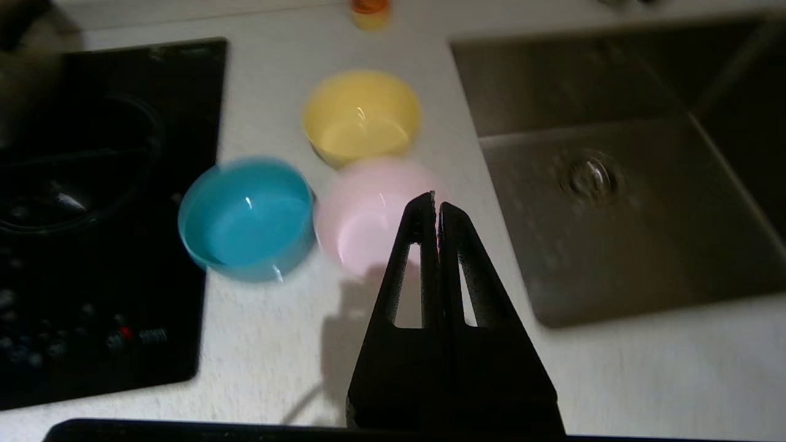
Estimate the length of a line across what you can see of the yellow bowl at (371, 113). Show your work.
True span ≈ 12.0 cm
Edges: (303, 126), (419, 105)
Span in the image = √((419 − 303)² + (126 − 105)²) = 118 px
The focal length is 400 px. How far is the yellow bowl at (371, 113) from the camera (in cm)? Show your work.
Depth = focal length × true span / span in the image = 400 × 12.0 / 118 = 40.7 cm
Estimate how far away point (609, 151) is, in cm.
68.9
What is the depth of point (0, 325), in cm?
33.3
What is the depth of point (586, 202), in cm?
64.2
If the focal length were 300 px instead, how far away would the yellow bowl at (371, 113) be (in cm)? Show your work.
Depth = focal length × true span / span in the image = 300 × 12.0 / 118 = 30.5 cm
